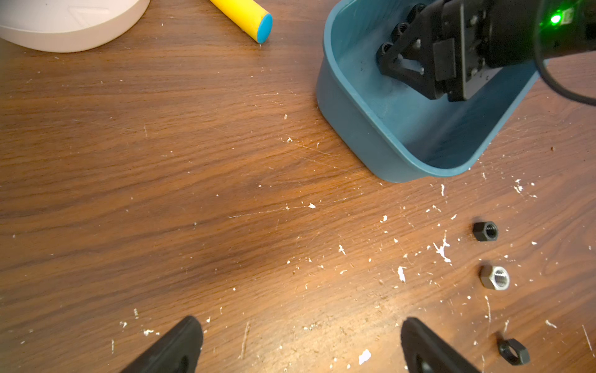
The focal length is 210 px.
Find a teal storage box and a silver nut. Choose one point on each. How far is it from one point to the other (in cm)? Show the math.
Teal storage box: at (413, 136), depth ~ 24.5 cm
Silver nut: at (495, 280), depth ~ 23.6 cm
Offset across the image ~ 17.7 cm
Depth offset = 24.5 - 23.6 = 0.9 cm
Total distance = sqrt(offset across the image**2 + depth offset**2) = sqrt(17.7**2 + 0.9**2) = 17.7 cm
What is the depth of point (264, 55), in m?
0.223
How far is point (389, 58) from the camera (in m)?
0.225
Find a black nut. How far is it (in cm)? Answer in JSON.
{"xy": [485, 229], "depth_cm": 23.4}
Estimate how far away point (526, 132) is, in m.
0.289
